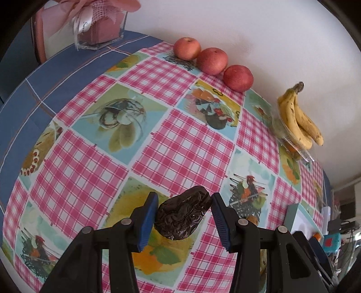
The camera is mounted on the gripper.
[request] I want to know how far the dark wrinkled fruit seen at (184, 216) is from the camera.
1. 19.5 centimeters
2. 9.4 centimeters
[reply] 2. 9.4 centimeters
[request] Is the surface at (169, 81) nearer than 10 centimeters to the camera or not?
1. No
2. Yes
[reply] 1. No
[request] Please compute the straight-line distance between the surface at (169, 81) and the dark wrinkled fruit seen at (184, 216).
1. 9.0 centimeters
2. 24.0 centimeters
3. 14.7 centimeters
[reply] 2. 24.0 centimeters
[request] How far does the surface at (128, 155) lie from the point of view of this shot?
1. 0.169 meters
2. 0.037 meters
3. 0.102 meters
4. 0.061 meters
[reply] 1. 0.169 meters
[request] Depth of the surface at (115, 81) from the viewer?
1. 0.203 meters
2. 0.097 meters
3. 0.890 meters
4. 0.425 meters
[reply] 1. 0.203 meters
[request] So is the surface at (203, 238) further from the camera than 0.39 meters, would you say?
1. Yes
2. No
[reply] 2. No
